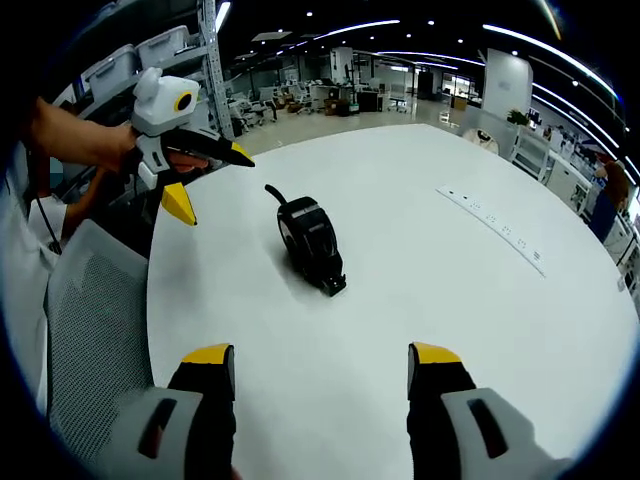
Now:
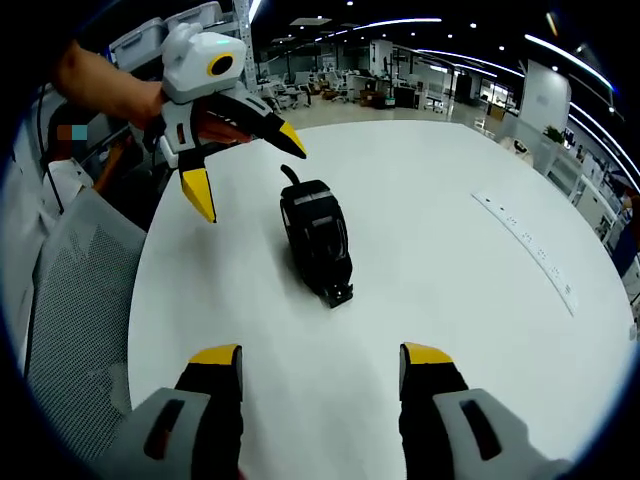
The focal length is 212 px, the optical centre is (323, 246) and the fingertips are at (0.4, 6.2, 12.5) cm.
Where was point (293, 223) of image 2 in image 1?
[293, 232]
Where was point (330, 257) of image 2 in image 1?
[325, 254]
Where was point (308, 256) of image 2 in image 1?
[308, 256]
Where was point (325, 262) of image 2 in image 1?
[321, 259]
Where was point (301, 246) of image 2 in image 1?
[301, 249]
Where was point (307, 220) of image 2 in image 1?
[304, 228]
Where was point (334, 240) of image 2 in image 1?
[327, 241]
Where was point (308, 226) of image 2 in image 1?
[306, 233]
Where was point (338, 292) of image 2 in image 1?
[334, 283]
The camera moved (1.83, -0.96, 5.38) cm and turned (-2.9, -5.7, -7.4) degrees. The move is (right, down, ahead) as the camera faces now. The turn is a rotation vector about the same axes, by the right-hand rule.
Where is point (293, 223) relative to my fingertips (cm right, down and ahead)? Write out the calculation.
Match in image 1: (293, 232)
Lens distortion: small
With the camera's turn undone = (293, 232) rotated by (2.9, 5.7, 7.4) degrees = (317, 219)
Parallax in x = 317 - 293 = 24 px
Pixels from centre = 317 - 323 = -6 px
Depth = (focal length * move right - pixels from centre * move ahead) / parallax = (212 * 1.83 - (-6) * 5.38) / 24 = (387.96 - (-32.28)) / 24 = 420.24 / 24 = 17.5 cm
Right of the camera = (x - centre x) * depth / focal length = (293 - 323) * 17.5 / 212 = -2.5 cm
Down from the camera = (y - centre y) * depth / focal length = (223 - 246) * 17.5 / 212 = -1.9 cm
From the fingertips = (right, down, depth) - fingertips = (-2.5, -1.9, 17.5) - (0.4, 6.2, 12.5) = (-2.9, -8.1, 5.0) cm
Would the fingertips close on that exact spot? no
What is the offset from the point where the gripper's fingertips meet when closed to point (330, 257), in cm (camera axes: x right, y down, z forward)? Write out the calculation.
Match in image 1: (325, 254)
Lens distortion: small
With the camera's turn undone = (325, 254) rotated by (2.9, 5.7, 7.4) degrees = (346, 245)
Parallax in x = 346 - 330 = 16 px
Pixels from centre = 346 - 323 = 23 px
Depth = (focal length * move right - pixels from centre * move ahead) / parallax = (212 * 1.83 - 23 * 5.38) / 16 = (387.96 - 123.74) / 16 = 264.22 / 16 = 16.5 cm
Right of the camera = (x - centre x) * depth / focal length = (330 - 323) * 16.5 / 212 = 0.5 cm
Down from the camera = (y - centre y) * depth / focal length = (257 - 246) * 16.5 / 212 = 0.9 cm
From the fingertips = (right, down, depth) - fingertips = (0.5, 0.9, 16.5) - (0.4, 6.2, 12.5) = (0.1, -5.3, 4.0) cm
Would the fingertips close on that exact spot? no
